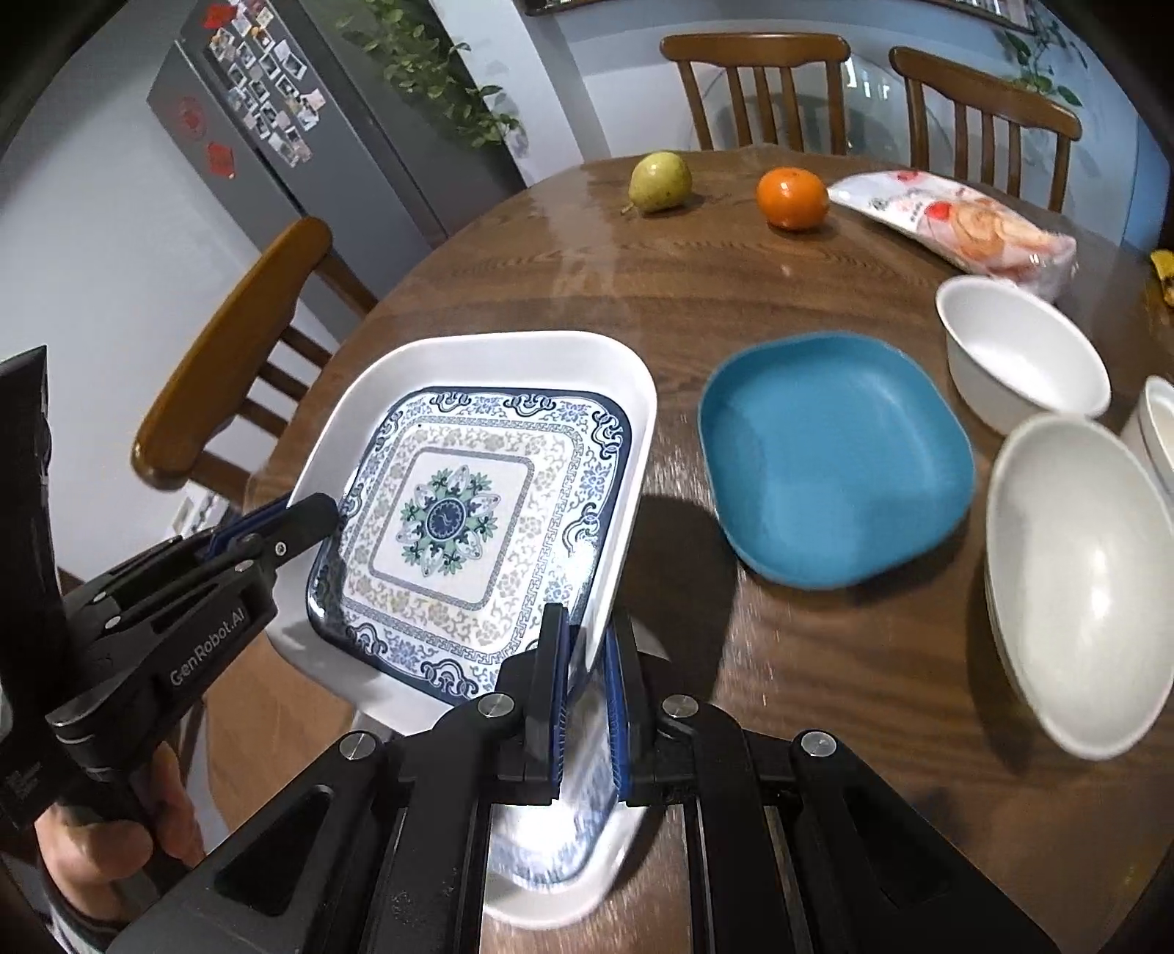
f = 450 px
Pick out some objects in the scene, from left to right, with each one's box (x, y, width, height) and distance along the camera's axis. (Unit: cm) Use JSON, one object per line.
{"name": "green pear", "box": [624, 152, 68, 62], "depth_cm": 32.2}
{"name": "blue square plate", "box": [699, 333, 276, 256], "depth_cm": 19.5}
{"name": "orange fruit", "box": [756, 167, 73, 63], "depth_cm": 26.0}

